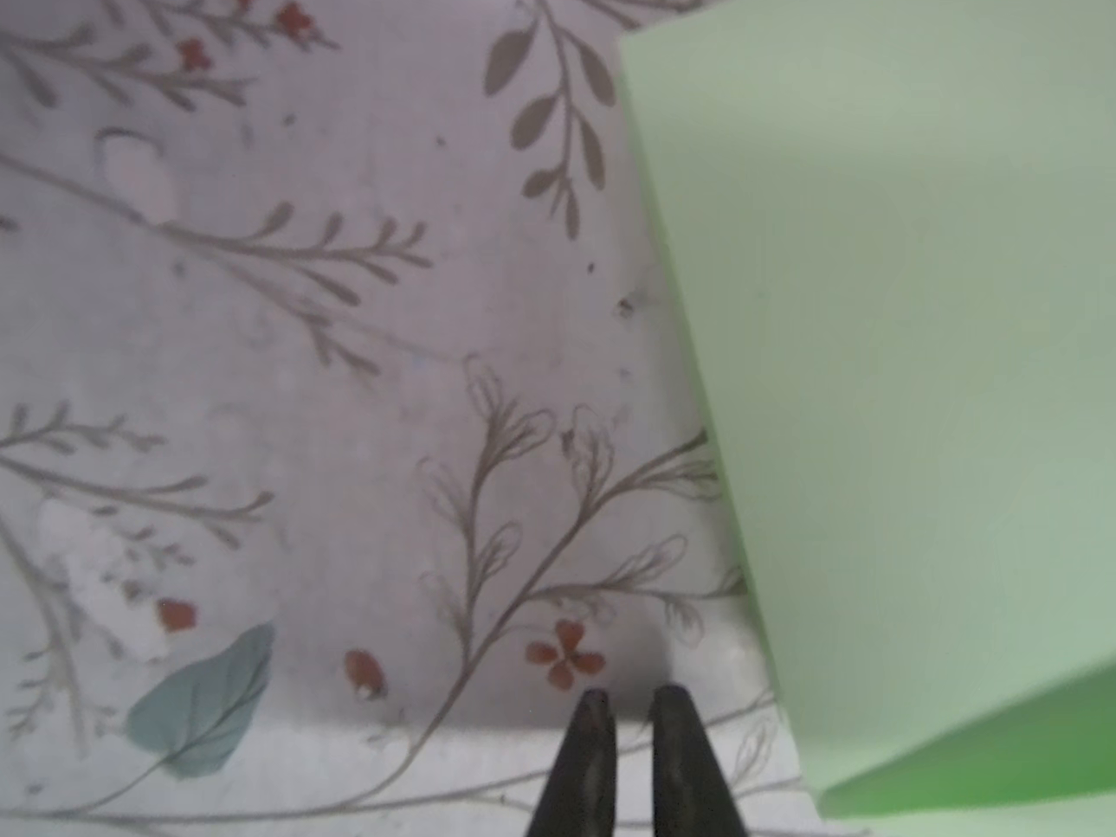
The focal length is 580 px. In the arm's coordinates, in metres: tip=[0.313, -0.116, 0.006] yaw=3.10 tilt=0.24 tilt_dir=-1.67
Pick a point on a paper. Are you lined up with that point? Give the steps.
Paper: pixel (1028, 328)
Going straight down, the gripper lands at: (635, 703)
Error right in the picture ≈ 0.053 m
Error up in the picture ≈ 0.061 m
Picture right, in the arm's axes = (cos(yaw), sin(yaw)) = (cos(3.10), sin(3.10)) = (-0.999, 0.042)
Picture up, in the arm's axes = (-sin(yaw), cos(yaw)) = (-0.042, -0.999)
Move = error right × picture right + error up × picture up = 0.053 × (-0.999, 0.042) + 0.061 × (-0.042, -0.999) = (-0.056, -0.059) m
Goal = tip + move = (0.313, -0.116) + (-0.056, -0.059) = (0.257, -0.175) m
Length of the move = √((-0.056)² + (-0.059)²) = 0.081 m
Lined up (within 0.02 m)? 0.081 ≥ 0.02, so no
